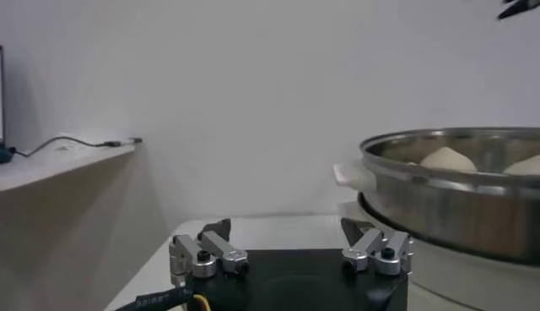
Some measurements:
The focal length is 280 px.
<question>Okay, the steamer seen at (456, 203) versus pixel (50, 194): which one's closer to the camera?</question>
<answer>steamer seen at (456, 203)</answer>
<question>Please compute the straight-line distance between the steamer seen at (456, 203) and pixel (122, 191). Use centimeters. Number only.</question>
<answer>73.3</answer>
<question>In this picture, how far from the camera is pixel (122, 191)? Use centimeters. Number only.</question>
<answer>72.0</answer>
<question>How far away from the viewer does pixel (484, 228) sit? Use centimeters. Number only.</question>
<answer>22.6</answer>
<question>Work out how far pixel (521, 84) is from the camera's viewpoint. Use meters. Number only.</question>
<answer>0.593</answer>
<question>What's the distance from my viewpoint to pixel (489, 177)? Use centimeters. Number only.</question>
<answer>21.5</answer>
